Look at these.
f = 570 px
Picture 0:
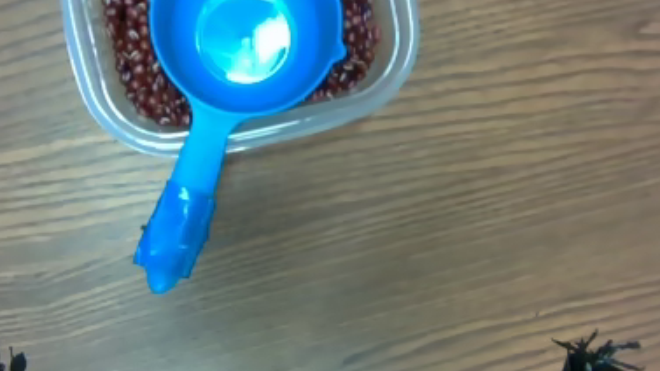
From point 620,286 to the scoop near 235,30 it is 29 cm.
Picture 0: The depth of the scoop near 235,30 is 29 cm.
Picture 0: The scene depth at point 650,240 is 38 cm.
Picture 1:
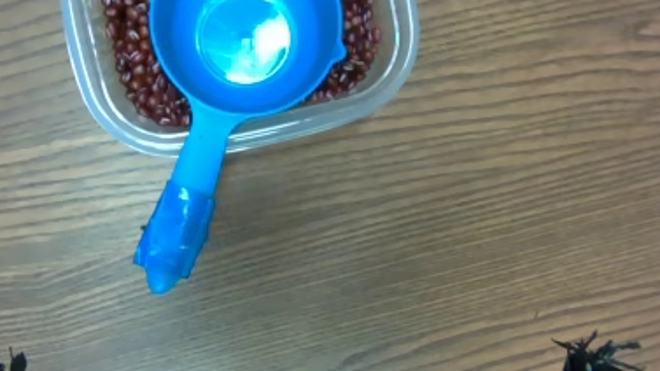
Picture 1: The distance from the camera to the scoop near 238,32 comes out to 29 cm.
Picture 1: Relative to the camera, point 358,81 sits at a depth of 28 cm.
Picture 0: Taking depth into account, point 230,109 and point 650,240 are 29 cm apart.
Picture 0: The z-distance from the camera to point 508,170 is 36 cm.
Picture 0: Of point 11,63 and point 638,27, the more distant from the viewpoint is point 638,27.
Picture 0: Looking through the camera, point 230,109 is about 25 cm away.
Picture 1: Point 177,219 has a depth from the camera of 25 cm.
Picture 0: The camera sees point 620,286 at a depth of 38 cm.
